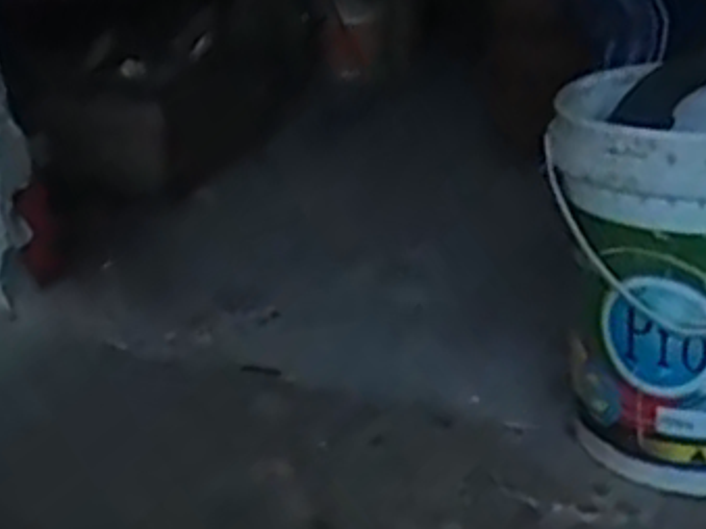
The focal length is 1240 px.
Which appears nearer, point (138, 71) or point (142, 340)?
point (142, 340)

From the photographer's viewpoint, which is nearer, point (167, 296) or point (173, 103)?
point (167, 296)

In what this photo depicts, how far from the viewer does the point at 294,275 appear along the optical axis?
1738 millimetres

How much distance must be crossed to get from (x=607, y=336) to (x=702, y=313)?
0.098 m

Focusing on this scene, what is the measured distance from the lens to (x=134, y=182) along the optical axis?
2185 mm

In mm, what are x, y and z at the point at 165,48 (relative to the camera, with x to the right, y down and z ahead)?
(-322, -370, 2131)

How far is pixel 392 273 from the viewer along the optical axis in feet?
5.845

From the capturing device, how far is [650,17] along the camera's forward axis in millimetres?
1725

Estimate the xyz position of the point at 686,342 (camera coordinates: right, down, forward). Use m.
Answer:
(0.305, 0.071, 1.136)

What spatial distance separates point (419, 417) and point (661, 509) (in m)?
0.299

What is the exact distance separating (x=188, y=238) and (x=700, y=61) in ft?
2.827

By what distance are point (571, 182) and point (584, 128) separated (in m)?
0.053

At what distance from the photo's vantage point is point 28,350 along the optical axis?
1.588 meters

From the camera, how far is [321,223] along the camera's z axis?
1845mm

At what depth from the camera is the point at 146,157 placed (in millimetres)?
2174

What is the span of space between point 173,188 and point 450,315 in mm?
723

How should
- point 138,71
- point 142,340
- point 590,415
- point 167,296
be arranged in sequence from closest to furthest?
point 590,415 → point 142,340 → point 167,296 → point 138,71

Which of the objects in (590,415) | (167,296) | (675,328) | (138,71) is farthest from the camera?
(138,71)

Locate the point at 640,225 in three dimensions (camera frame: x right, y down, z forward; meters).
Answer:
(0.258, -0.035, 1.116)

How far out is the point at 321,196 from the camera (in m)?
1.884

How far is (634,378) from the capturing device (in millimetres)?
1179

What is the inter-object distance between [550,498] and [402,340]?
16.32 inches
